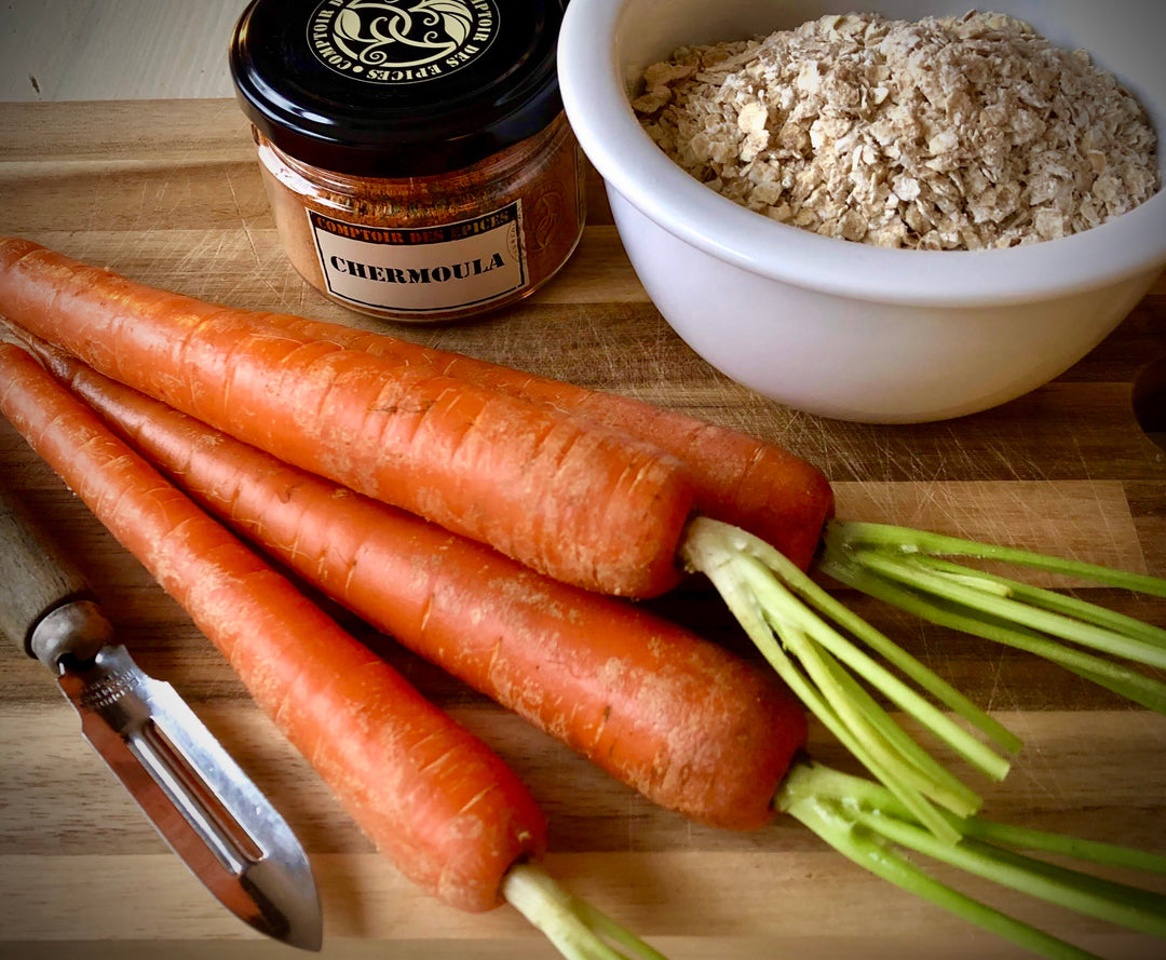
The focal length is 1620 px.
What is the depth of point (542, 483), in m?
0.32
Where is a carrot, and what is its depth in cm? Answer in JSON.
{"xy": [495, 619], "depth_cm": 32.4}
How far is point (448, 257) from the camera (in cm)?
37.2
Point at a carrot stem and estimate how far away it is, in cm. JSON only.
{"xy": [831, 681], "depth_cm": 29.6}
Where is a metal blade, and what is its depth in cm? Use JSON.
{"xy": [195, 797], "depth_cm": 31.2}
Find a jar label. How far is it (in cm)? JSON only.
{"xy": [422, 262], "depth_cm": 37.2}
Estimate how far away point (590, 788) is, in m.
0.32
